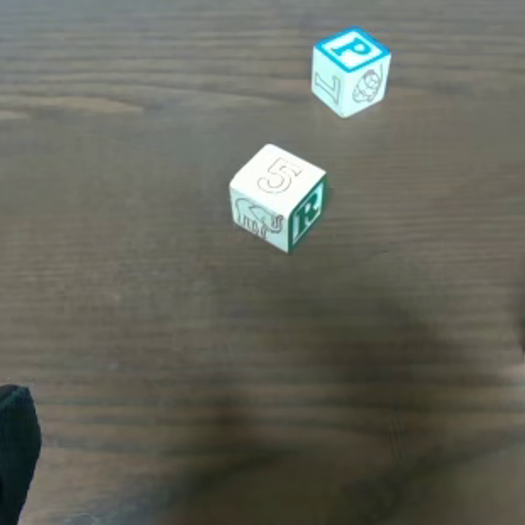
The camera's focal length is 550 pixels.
### How broad is the block at (351, 58), in cm?
3.9 cm

